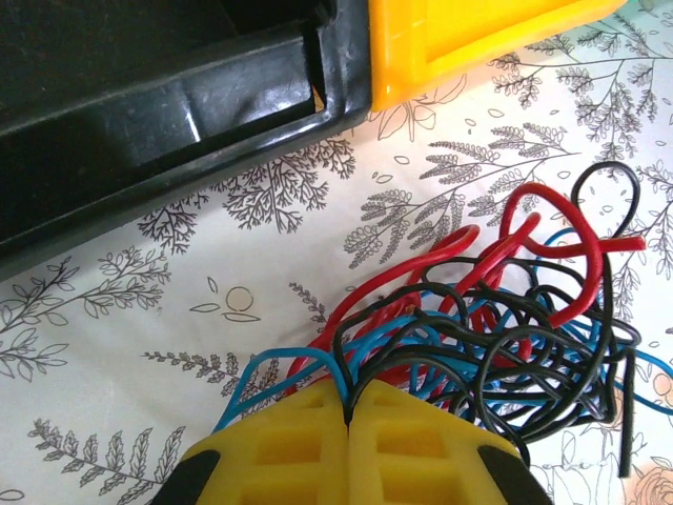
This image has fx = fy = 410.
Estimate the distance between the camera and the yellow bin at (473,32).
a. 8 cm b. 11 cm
b
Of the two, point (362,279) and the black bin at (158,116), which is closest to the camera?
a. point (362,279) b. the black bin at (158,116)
b
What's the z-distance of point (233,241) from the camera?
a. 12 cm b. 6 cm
a
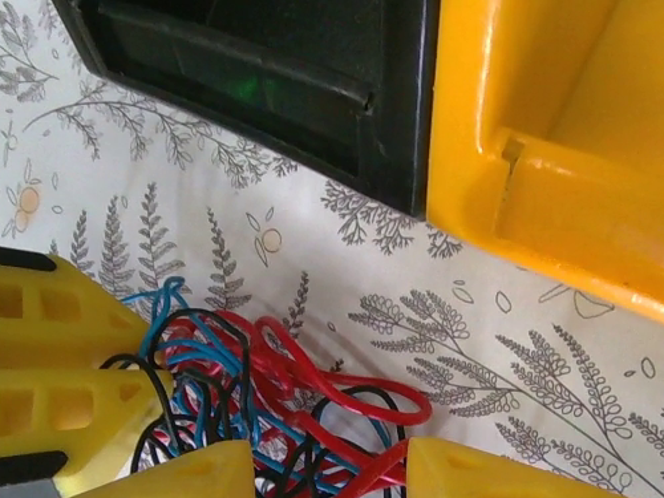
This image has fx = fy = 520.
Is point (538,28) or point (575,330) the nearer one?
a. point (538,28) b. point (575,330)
a
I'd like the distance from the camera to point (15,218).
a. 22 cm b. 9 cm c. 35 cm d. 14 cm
a
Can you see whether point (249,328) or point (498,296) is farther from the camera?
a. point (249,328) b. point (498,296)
a
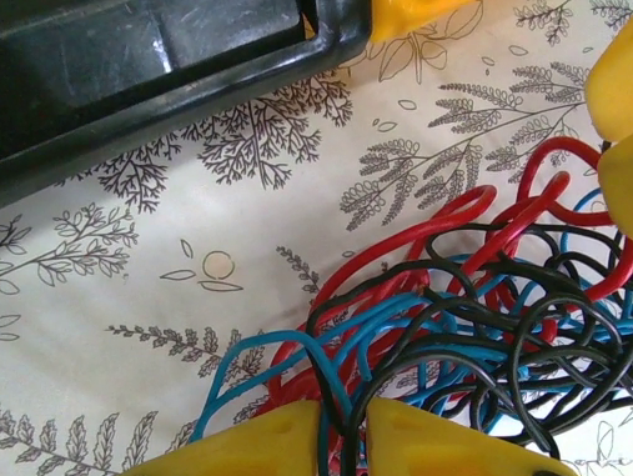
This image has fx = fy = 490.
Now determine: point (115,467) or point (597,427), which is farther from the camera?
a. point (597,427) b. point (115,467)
a
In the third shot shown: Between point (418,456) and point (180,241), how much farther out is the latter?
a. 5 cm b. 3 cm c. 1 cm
a
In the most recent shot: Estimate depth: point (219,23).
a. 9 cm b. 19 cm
a
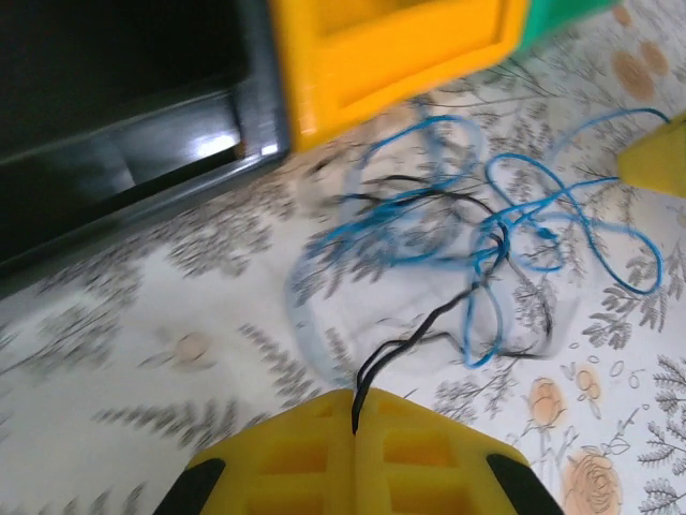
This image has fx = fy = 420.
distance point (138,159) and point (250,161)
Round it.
3 cm.
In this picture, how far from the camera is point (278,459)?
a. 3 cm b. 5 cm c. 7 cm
c
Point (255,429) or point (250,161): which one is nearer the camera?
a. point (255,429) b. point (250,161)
a
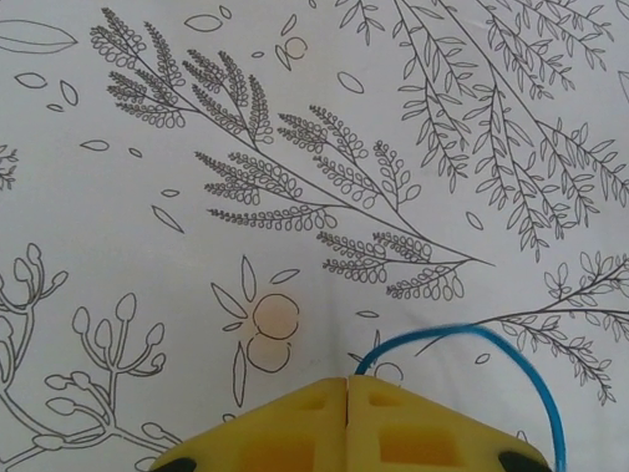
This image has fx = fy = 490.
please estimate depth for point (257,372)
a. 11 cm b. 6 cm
a
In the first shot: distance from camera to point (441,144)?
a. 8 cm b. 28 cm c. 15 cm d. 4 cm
c
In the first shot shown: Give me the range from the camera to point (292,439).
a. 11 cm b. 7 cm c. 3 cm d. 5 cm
b
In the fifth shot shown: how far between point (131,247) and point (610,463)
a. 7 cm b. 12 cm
b
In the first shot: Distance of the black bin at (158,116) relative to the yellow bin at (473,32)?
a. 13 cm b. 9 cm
b
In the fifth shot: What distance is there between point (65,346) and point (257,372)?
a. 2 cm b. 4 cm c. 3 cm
b
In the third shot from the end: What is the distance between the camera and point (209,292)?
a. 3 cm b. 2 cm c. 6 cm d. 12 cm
d
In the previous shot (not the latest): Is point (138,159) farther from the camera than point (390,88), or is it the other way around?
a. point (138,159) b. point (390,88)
b
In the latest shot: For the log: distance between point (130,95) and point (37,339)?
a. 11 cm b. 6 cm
b
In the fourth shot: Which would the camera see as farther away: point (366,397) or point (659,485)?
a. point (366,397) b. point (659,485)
b
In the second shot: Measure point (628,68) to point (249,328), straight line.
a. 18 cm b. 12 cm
b
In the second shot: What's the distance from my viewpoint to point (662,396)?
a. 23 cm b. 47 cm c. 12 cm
c
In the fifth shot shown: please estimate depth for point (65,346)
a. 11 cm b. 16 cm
a
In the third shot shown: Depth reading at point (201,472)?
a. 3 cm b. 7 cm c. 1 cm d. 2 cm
b
